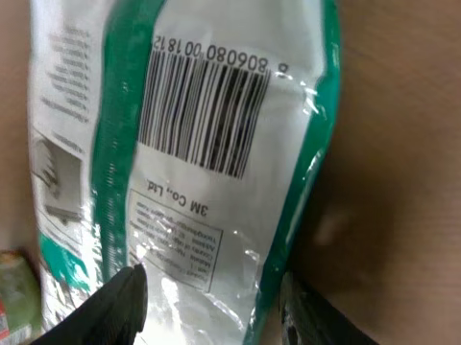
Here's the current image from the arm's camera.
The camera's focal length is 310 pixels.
Q: What's the left/right, up/down, in/out move that gets the jaws onto the packet near (184, 87)? Tell me briefly.
A: 0.01 m left, 0.06 m up and 0.02 m forward from the fingertips.
